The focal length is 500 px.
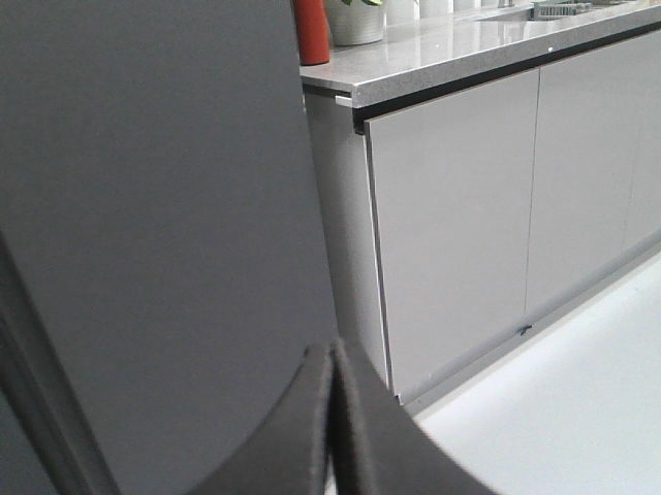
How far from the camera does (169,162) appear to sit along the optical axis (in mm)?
650

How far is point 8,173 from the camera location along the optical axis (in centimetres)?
54.2

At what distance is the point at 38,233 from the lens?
0.58 m

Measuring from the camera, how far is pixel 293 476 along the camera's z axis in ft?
0.21

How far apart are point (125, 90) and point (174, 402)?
1.474ft

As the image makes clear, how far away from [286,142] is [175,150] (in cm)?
17.3

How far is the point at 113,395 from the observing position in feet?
2.26

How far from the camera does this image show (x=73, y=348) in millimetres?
636

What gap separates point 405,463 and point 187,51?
25.22 inches

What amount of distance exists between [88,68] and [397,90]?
507 mm

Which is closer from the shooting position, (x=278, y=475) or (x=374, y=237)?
(x=278, y=475)

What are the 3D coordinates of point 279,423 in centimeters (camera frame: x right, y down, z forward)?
(-0.9, 2.9, 7.9)

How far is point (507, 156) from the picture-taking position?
3.789 feet

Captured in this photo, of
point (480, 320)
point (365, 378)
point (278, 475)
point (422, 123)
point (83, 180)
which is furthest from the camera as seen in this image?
point (480, 320)

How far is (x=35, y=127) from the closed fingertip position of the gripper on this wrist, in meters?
0.56

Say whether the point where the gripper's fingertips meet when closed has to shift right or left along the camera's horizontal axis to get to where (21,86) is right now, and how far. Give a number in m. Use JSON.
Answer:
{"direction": "left", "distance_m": 0.326}

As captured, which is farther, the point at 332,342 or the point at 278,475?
the point at 332,342

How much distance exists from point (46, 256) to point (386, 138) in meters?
0.58

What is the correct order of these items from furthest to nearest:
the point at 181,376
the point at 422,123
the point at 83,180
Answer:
the point at 422,123 > the point at 181,376 > the point at 83,180

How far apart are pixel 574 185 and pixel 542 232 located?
0.525 ft

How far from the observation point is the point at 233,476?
0.214 feet

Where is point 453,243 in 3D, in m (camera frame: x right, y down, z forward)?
(0.266, 0.016, 1.126)

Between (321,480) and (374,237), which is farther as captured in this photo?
(374,237)

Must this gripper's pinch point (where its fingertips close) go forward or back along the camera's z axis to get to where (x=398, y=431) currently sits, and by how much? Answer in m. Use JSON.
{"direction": "back", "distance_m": 0.040}

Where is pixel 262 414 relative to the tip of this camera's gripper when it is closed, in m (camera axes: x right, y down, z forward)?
(-0.124, 0.274, 0.758)

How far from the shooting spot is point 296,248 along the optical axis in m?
0.83

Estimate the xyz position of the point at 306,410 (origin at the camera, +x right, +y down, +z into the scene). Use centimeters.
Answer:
(-0.5, 2.9, 8.3)
